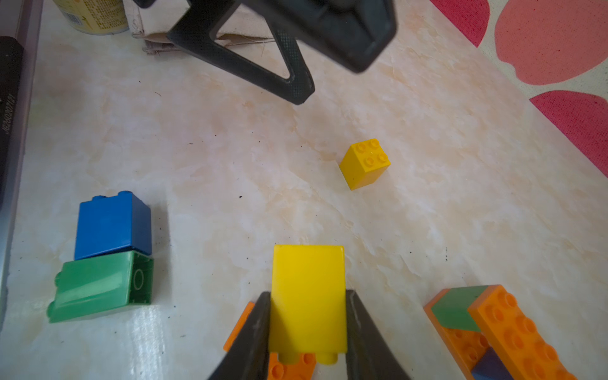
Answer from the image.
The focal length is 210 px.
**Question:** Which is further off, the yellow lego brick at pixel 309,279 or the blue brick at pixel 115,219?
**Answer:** The blue brick

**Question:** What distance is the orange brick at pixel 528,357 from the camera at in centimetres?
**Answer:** 13.9 cm

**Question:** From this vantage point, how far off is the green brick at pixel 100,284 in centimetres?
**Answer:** 13.2 cm

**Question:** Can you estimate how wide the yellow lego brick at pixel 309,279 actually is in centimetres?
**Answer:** 3.0 cm

